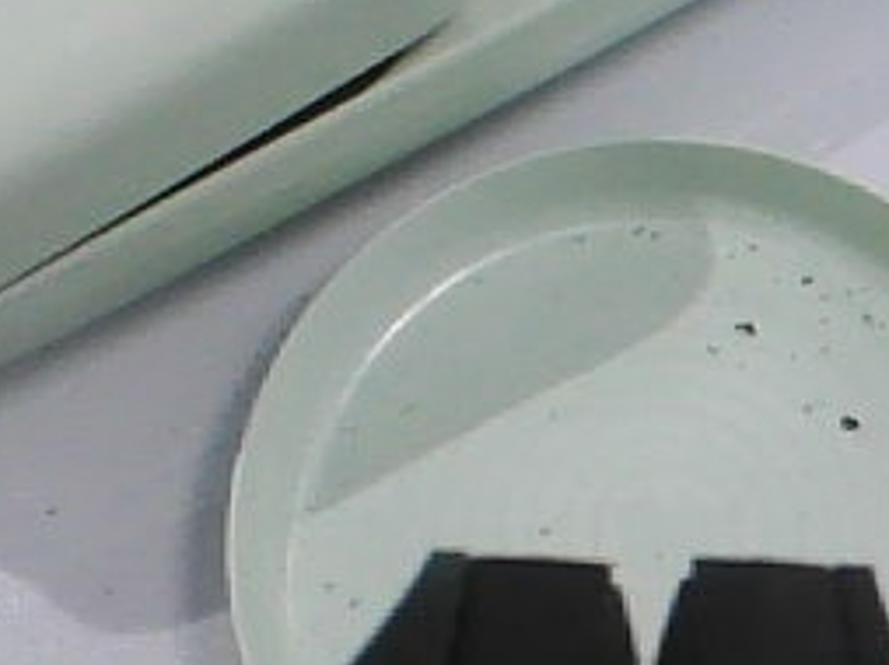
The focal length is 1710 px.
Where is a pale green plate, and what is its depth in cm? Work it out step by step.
Position in the image: (631, 355)
Edge pixels: (654, 649), (706, 148)
Size in pixels = √((706 - 654)² + (649 - 148)²) = 504 px
Physical size ≈ 11.8 cm
Distance = focal length · physical size / size in pixels = 1710 · 11.8 / 504 = 40.0 cm
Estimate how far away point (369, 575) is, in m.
0.369
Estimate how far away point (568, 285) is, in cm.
40.2
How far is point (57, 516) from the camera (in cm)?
37.7
